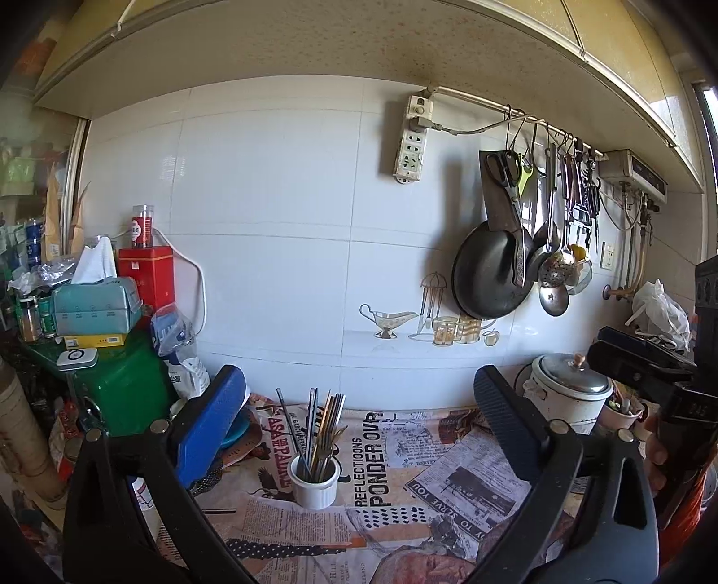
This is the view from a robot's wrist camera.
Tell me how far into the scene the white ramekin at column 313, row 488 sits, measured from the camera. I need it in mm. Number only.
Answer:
360
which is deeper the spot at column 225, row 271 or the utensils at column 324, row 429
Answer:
spot at column 225, row 271
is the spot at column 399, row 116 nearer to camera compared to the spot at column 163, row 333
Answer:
No
